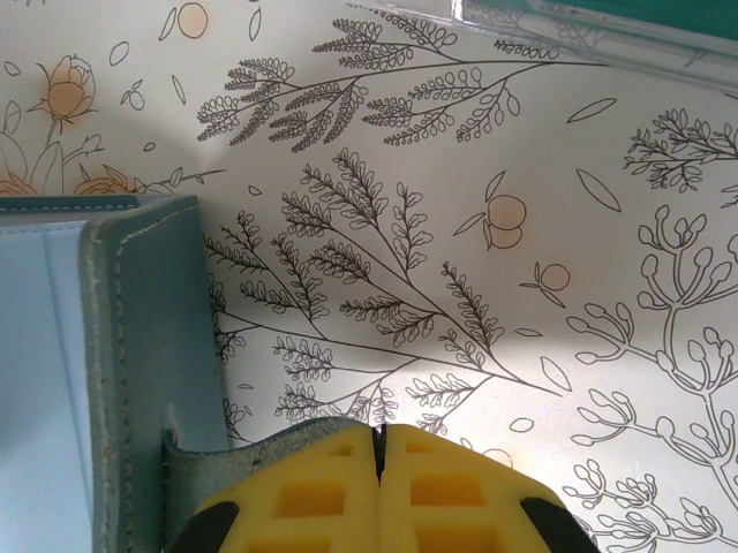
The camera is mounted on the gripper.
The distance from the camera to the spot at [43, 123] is 5.5 inches.
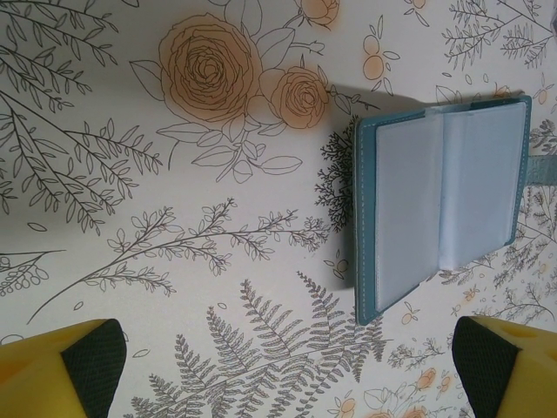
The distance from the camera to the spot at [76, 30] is 4.3 inches.
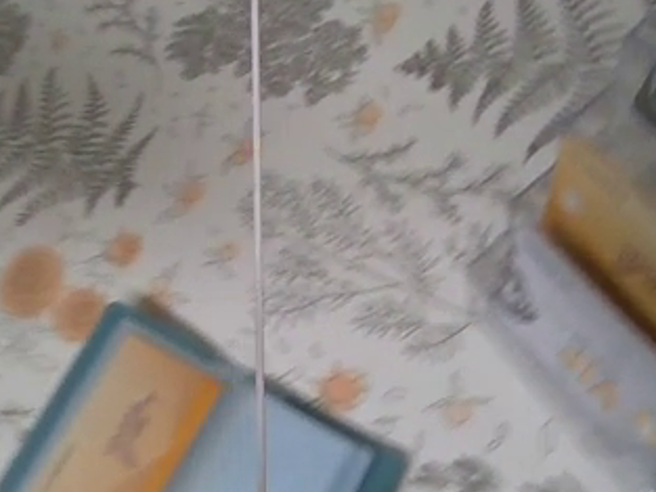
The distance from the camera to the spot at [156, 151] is 16.8 inches.
